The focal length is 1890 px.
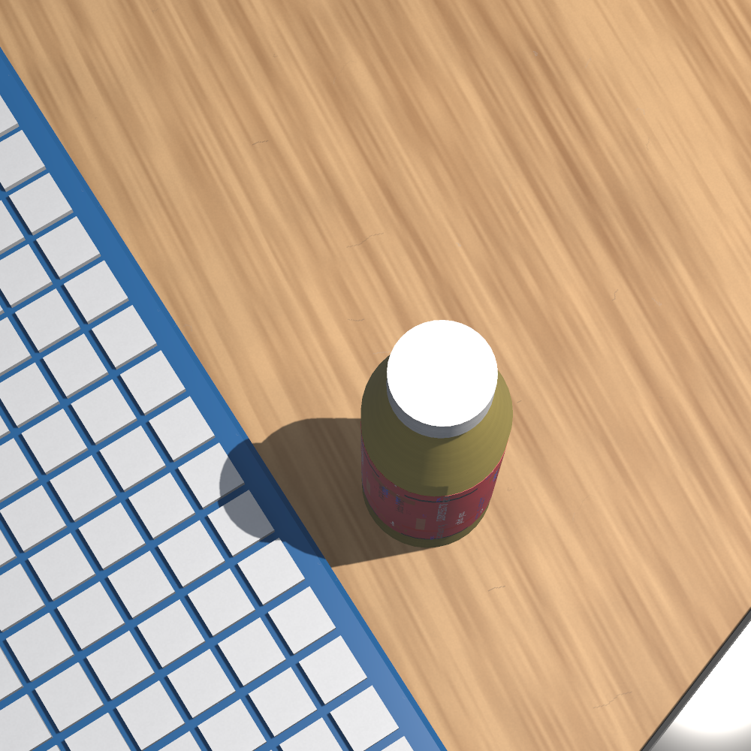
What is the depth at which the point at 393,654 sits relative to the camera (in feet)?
2.054

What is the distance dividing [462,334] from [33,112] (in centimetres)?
22.3

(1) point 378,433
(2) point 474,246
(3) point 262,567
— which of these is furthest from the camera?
(2) point 474,246

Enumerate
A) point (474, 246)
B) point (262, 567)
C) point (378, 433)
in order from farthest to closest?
1. point (474, 246)
2. point (262, 567)
3. point (378, 433)

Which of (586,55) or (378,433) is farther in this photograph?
(586,55)

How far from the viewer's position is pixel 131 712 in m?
0.604

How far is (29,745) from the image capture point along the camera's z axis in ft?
1.971

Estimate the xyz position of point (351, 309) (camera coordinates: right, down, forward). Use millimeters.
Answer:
(-9, -23, 659)

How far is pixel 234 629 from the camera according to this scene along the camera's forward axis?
61.4cm

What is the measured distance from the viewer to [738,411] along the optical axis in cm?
64.9

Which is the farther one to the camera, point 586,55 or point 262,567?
point 586,55

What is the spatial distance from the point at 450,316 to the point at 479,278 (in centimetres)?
1.7

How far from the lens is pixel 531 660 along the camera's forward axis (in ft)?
2.052

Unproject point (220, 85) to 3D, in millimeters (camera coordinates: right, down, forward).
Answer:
(-56, -105, 682)

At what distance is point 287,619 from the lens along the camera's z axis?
612 millimetres

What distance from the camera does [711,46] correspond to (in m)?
0.687

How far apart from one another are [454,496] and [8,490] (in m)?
0.158

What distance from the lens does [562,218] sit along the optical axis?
0.668 metres

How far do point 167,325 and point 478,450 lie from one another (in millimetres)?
152

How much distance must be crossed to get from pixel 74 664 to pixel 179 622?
3.6 centimetres

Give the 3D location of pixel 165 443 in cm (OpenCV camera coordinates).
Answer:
(-7.0, 2.3, 62.8)

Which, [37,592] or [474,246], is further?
[474,246]

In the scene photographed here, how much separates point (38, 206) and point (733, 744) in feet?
0.968
